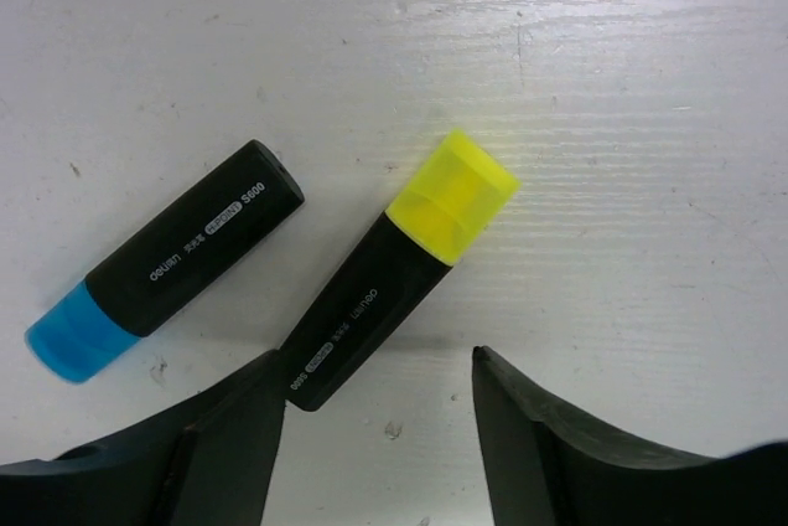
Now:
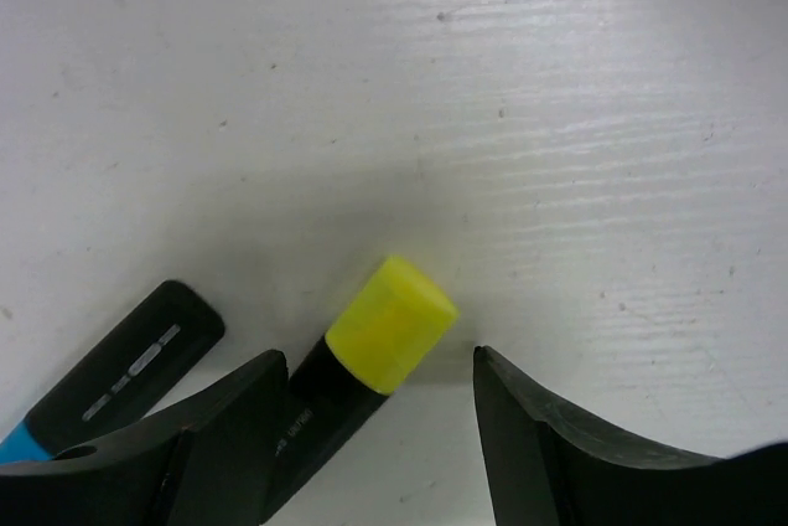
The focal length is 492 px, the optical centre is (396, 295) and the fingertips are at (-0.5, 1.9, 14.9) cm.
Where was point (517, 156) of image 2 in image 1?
[615, 38]
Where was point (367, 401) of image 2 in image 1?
[429, 273]
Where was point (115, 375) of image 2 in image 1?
[189, 235]
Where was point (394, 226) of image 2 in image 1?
[480, 98]
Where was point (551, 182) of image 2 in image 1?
[644, 70]
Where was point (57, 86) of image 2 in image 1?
out of view
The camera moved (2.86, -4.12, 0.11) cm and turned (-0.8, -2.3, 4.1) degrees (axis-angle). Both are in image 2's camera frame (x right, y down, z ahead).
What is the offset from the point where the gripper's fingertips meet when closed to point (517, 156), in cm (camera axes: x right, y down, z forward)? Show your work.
In image 1: (615, 38)
Lens distortion: small
With the camera's turn undone = (615, 38) rotated by (0.8, 2.3, -4.1) degrees = (621, 8)
Parallax in y = 8 - 156 = -148 px
Pixels from centre = 8 - 295 = -287 px
Depth = (focal length × move down - pixels from centre × move ahead) / parallax = (492 × (-4.12) - (-287) × 0.11) / (-148) = (-2027.04 - (-31.57)) / (-148) = -1995.47 / (-148) = 13.5 cm
Right of the camera = (x - centre x) × depth / focal length = (517 - 396) × 13.5 / 492 = 3.3 cm
Down from the camera = (y - centre y) × depth / focal length = (156 - 295) × 13.5 / 492 = -3.8 cm
Offset = (right, down, depth) - fingertips = (3.3, -3.8, 13.5) - (-0.5, 1.9, 14.9) = (3.8, -5.7, -1.4) cm
Between the fingers? no
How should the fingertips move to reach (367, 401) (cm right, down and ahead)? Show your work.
In image 1: (429, 273)
Lens distortion: small
With the camera's turn undone = (429, 273) rotated by (0.8, 2.3, -4.1) degrees = (447, 263)
Parallax in y = 263 - 401 = -138 px
Pixels from centre = 263 - 295 = -32 px
Depth = (focal length × move down - pixels from centre × move ahead) / parallax = (492 × (-4.12) - (-32) × 0.11) / (-138) = (-2027.04 - (-3.52)) / (-138) = -2023.52 / (-138) = 14.7 cm
Right of the camera = (x - centre x) × depth / focal length = (367 - 396) × 14.7 / 492 = -0.9 cm
Down from the camera = (y - centre y) × depth / focal length = (401 - 295) × 14.7 / 492 = 3.2 cm
Offset = (right, down, depth) - fingertips = (-0.9, 3.2, 14.7) - (-0.5, 1.9, 14.9) = (-0.4, 1.3, -0.2) cm
Between the fingers? yes
